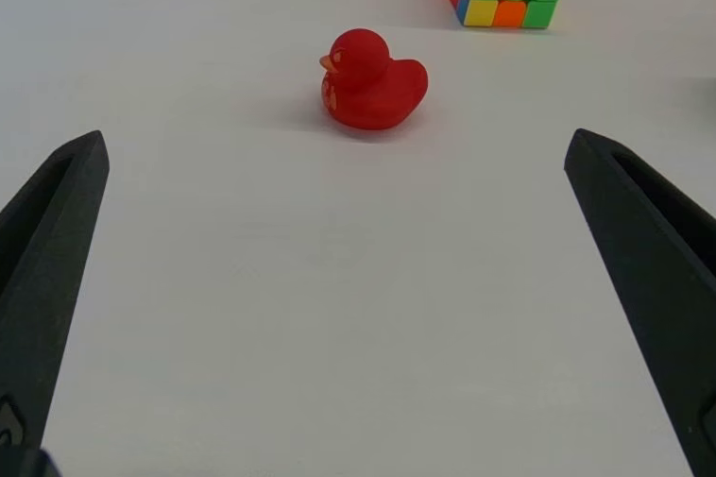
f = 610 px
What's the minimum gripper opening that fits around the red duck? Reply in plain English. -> A gripper closing on the red duck needs an opening of about 4.7 centimetres.
